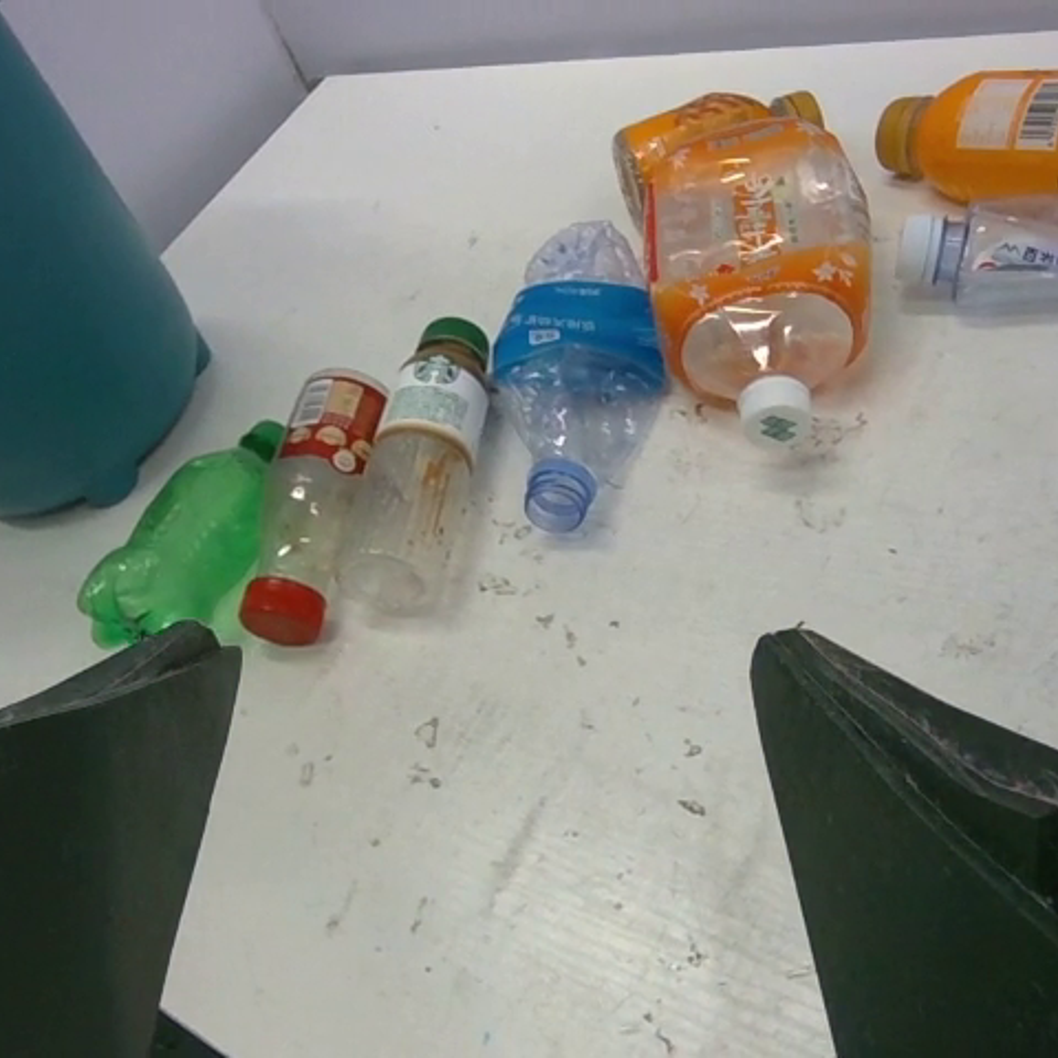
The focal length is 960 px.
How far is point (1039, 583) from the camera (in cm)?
37.1
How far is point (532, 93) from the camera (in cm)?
75.5
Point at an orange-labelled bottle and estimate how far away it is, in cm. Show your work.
Location: (1026, 131)
Opposite edges: (1004, 71), (1007, 194)
Size in the image = sqrt((1007 - 1004)^2 + (194 - 71)^2) = 123 px
Actual size: about 6.1 cm
Depth = focal length * actual size / size in the image = 960 * 6.1 / 123 = 47.6 cm
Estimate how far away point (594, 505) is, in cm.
47.2
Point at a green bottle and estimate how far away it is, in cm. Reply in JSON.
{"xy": [162, 578], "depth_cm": 45.8}
